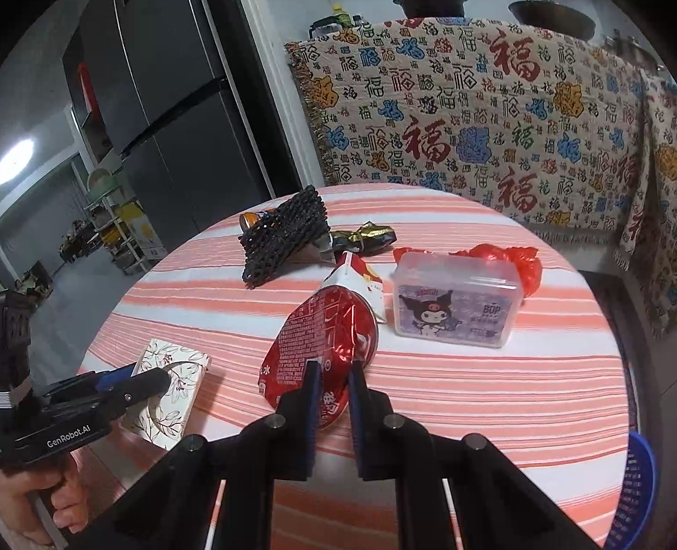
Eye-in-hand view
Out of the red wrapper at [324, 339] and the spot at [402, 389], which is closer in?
the red wrapper at [324, 339]

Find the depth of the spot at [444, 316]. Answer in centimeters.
17.7 cm

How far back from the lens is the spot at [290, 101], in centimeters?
59.4 cm

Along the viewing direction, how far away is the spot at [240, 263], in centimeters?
33.7 cm

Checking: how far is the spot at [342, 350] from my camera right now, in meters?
0.137 m

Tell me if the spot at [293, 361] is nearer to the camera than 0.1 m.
no

